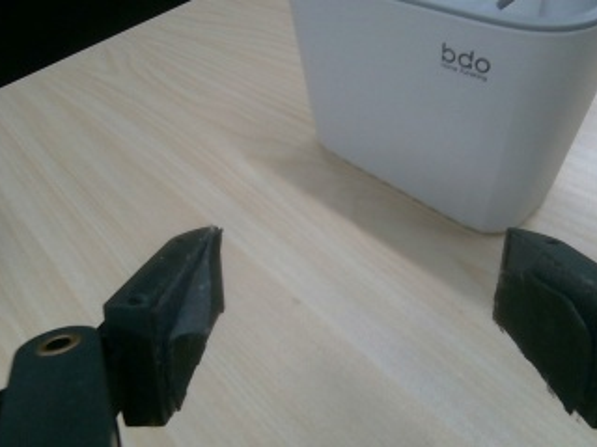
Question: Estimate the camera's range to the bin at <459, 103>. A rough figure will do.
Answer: It's roughly 6 inches from the lens.

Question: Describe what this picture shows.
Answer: A white container marked "bdo" stands on a pale wood-grained surface, with the dark fingers of a gripper open in the foreground.

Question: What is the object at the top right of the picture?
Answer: A white plastic container

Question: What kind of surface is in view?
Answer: It is a light, wood-grained surface.

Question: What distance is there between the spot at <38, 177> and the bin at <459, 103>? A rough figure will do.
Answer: Looks like 12 inches.

